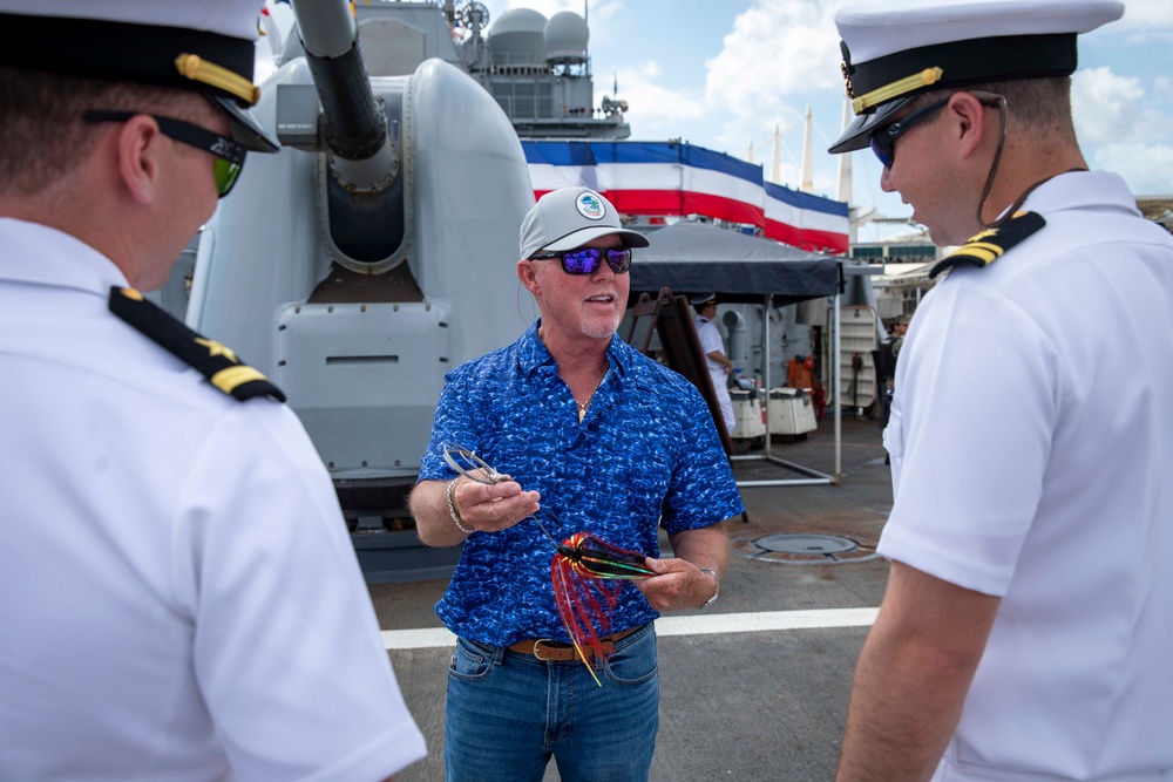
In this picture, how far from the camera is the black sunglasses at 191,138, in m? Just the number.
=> 1.24
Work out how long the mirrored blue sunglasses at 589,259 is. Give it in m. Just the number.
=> 0.16
